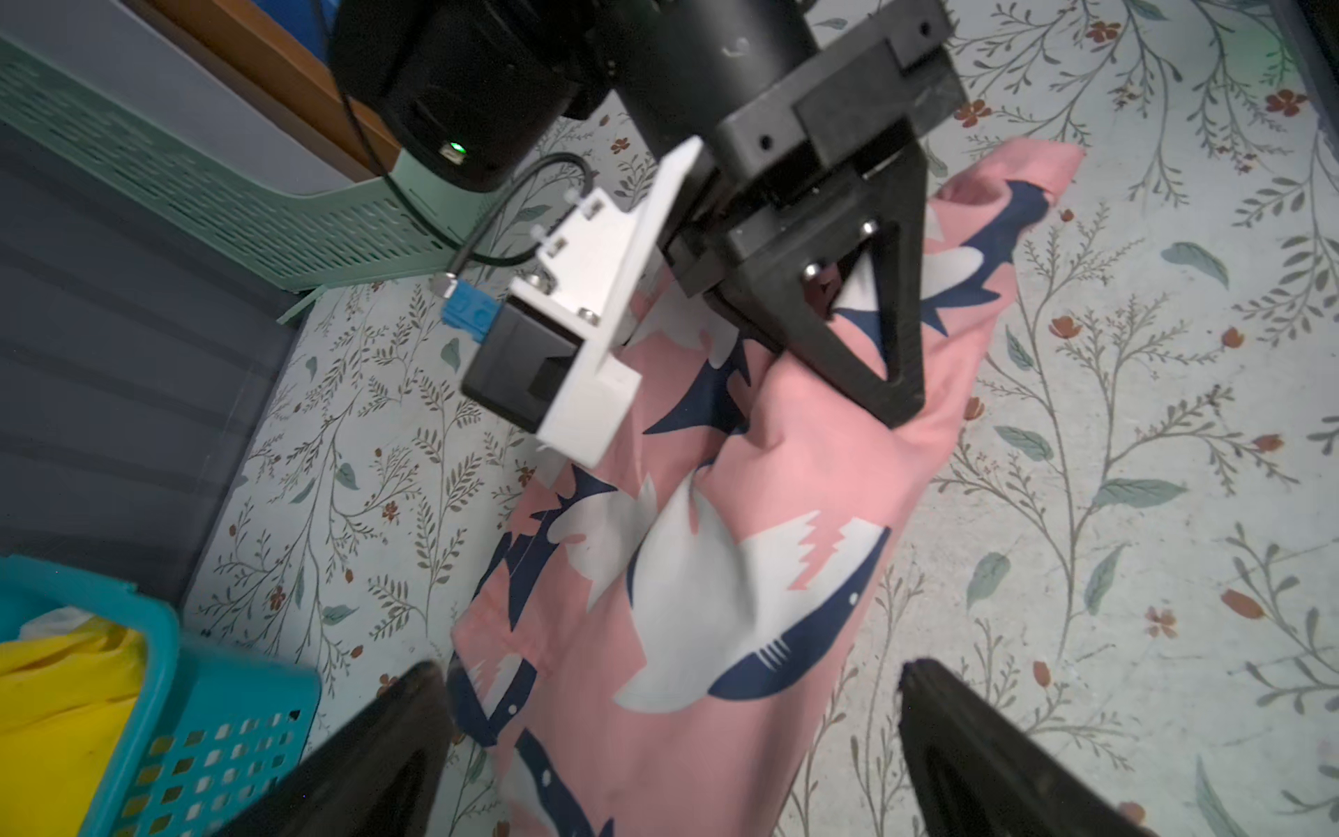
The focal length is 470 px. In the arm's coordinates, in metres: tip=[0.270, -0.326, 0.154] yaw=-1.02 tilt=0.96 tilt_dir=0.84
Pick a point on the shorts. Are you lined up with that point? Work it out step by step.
Shorts: at (731, 579)
Where the gripper would land if lowered straight down: (746, 669)
Offset right in the image ≈ -0.002 m
Offset up in the image ≈ 0.025 m
Image right, in the arm's axes = (cos(yaw), sin(yaw)) = (cos(-1.02), sin(-1.02)) = (0.523, -0.852)
Image up, in the arm's axes = (-sin(yaw), cos(yaw)) = (0.852, 0.523)
Move = offset right × image right + offset up × image up = -0.002 × (0.523, -0.852) + 0.025 × (0.852, 0.523) = (0.020, 0.015) m
Target = tip + move = (0.270, -0.326) + (0.020, 0.015) = (0.290, -0.311) m
Distance to move = √(0.020² + 0.015²) = 0.025 m
Lined up (within 0.02 m)? 0.025 ≥ 0.02, so no
